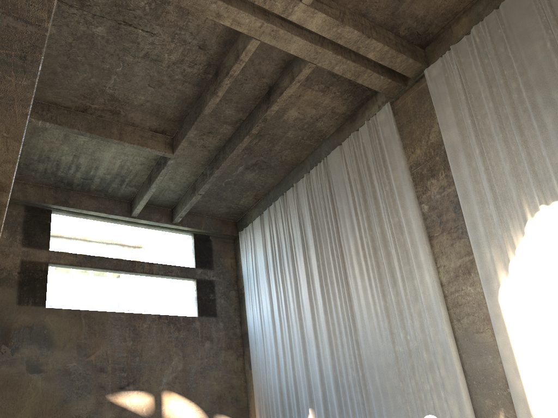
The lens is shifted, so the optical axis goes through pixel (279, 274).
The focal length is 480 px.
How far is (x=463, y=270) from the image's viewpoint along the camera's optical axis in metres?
9.59

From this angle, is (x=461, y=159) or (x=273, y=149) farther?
(x=273, y=149)

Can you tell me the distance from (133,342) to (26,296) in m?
3.25

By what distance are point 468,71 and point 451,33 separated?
4.32 feet

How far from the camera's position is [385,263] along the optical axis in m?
11.1

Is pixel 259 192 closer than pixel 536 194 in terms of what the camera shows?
No

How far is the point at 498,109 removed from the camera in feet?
30.1

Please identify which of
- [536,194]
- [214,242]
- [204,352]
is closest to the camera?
[536,194]

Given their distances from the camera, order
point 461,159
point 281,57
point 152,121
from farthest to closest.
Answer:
point 152,121, point 281,57, point 461,159

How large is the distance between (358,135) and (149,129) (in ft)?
18.1

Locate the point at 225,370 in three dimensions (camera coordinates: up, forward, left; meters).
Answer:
(-3.25, 15.97, 1.79)

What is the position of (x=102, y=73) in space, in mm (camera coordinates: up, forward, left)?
(4484, 10698, 3938)

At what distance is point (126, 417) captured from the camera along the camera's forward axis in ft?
45.0

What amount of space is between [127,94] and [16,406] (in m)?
8.37

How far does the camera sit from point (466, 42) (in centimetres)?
991

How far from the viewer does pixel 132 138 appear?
12341 mm

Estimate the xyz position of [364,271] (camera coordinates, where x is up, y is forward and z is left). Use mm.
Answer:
(58, 11753, -2093)

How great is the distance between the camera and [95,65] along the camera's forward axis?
10.5 metres

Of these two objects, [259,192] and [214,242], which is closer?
[259,192]

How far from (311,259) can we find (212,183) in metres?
3.80

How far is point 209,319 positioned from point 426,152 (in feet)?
29.7

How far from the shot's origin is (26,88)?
3.72m

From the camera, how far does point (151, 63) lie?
1061 centimetres
